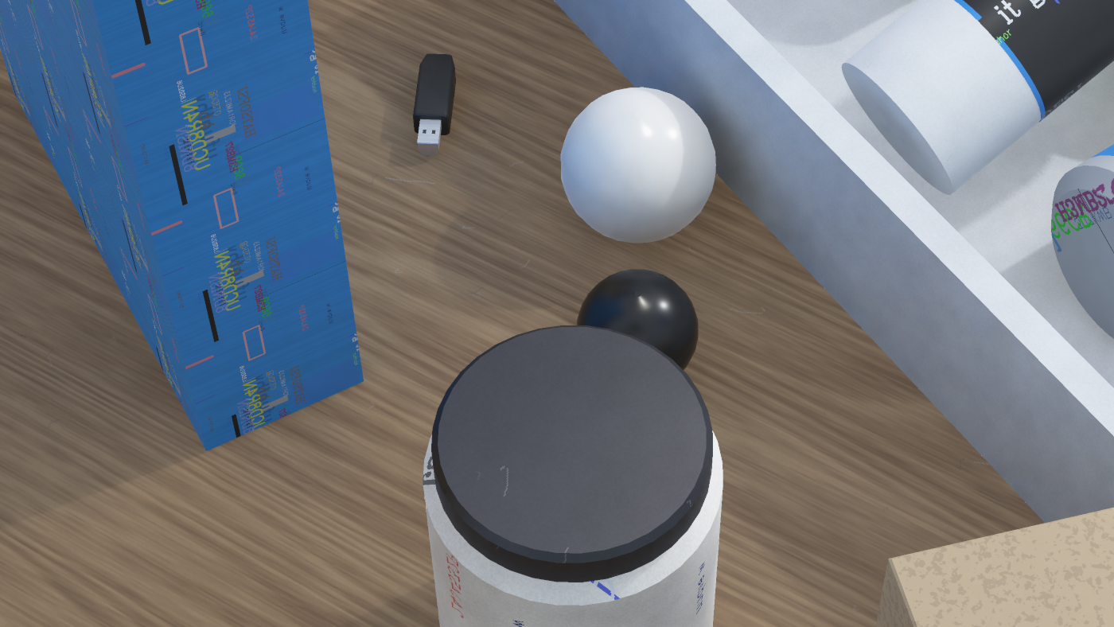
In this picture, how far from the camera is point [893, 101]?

Roughly 827 mm from the viewpoint.

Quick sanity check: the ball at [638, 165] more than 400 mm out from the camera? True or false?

true

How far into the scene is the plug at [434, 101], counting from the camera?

Somewhere near 925 mm.

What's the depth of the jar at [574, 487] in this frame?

Roughly 692 mm from the viewpoint.

